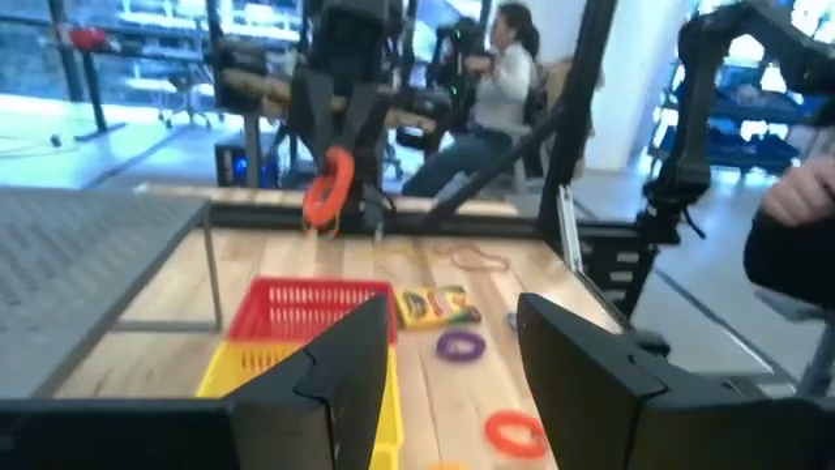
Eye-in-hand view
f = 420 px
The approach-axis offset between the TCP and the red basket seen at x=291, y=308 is 32.6cm.
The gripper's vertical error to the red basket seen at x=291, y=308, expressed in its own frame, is 18.2cm down.
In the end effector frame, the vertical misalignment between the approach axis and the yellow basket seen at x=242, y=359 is 17.1cm down.
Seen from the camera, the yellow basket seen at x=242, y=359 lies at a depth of 37.0cm.
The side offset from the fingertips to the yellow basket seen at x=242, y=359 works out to 16.8cm to the left.
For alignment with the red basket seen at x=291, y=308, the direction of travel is left.
